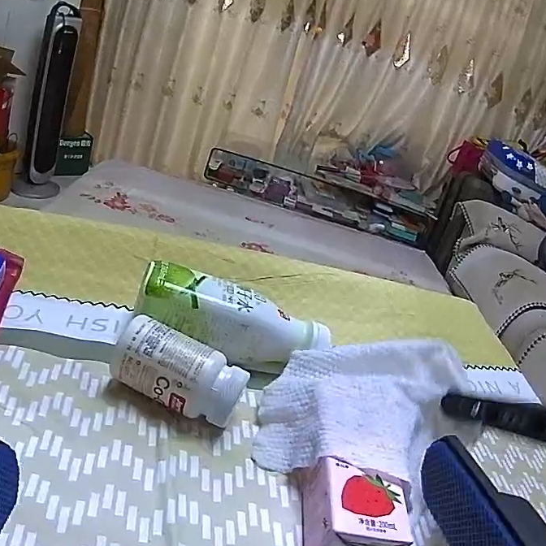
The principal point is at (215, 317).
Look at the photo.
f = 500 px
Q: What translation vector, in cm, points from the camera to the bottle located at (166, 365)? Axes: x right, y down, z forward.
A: [-2.9, 3.5, 30.5]
